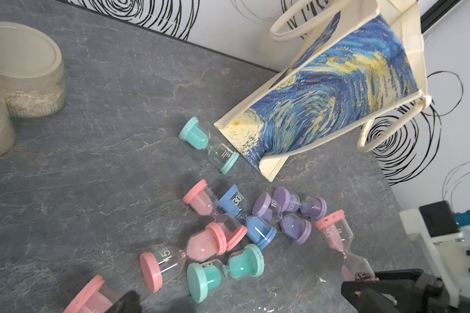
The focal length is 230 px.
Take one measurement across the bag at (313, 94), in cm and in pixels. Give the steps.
True span: about 44.3 cm
Opposite edges: (242, 154), (418, 7)
Span in pixels = sqrt((418 - 242)^2 + (154 - 7)^2) = 229 px
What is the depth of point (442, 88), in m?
0.664
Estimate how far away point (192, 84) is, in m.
0.484
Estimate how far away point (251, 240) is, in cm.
38.5
